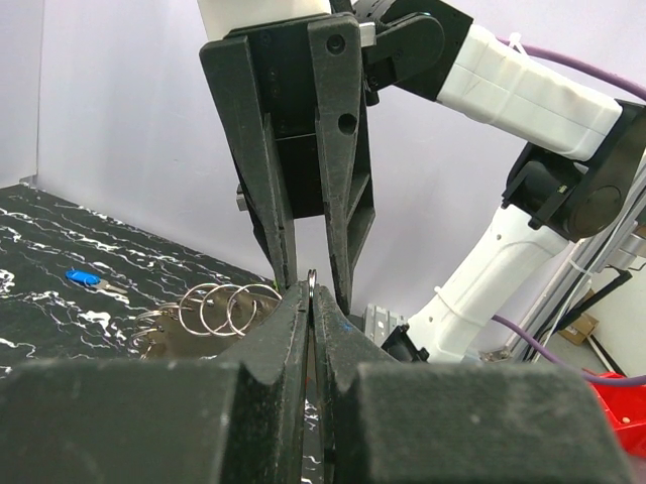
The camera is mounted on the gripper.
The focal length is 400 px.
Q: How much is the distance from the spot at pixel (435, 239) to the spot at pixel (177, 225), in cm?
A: approx. 50.9 cm
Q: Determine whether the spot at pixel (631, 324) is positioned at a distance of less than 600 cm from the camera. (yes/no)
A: yes
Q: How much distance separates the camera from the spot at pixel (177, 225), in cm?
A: approx. 80.2 cm
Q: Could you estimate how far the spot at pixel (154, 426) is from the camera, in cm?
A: approx. 3.5 cm
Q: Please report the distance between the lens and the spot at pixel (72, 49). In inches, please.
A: approx. 27.9 in
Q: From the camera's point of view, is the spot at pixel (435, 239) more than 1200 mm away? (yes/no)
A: no
